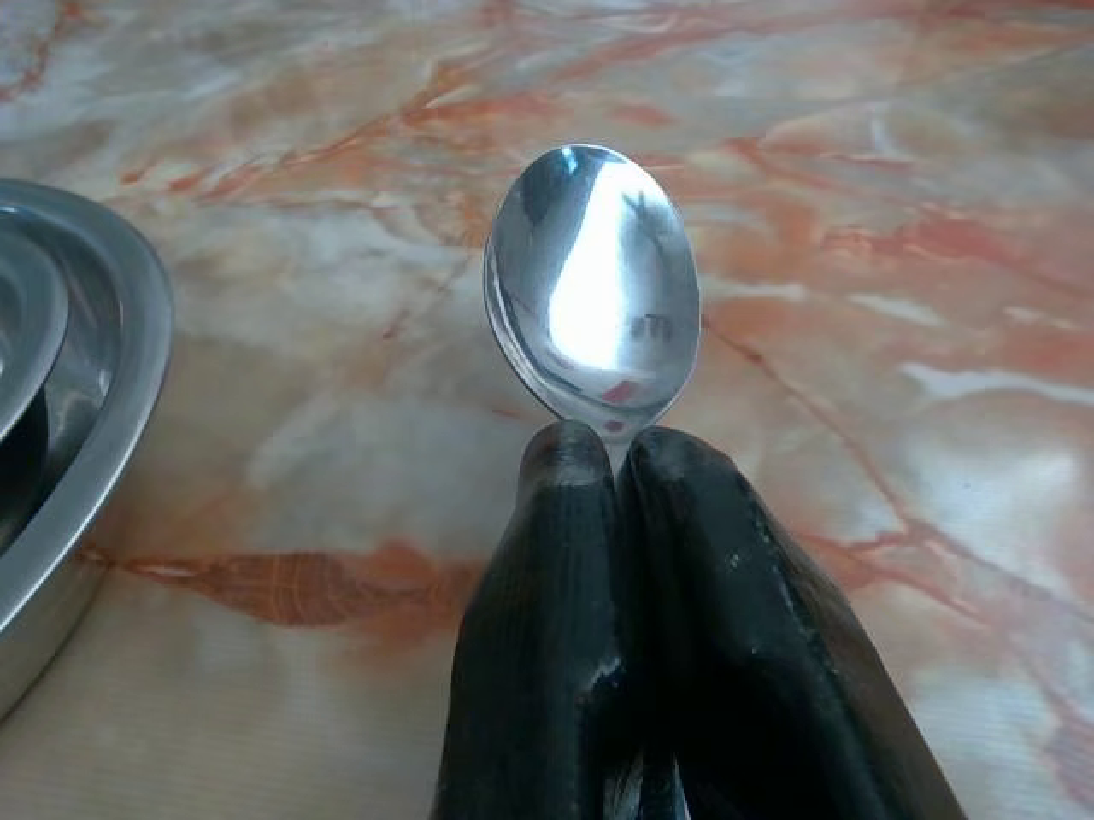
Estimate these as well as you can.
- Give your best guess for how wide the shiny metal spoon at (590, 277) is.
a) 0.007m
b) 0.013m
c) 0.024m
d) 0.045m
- d)
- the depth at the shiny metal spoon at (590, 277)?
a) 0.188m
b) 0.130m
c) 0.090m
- b)
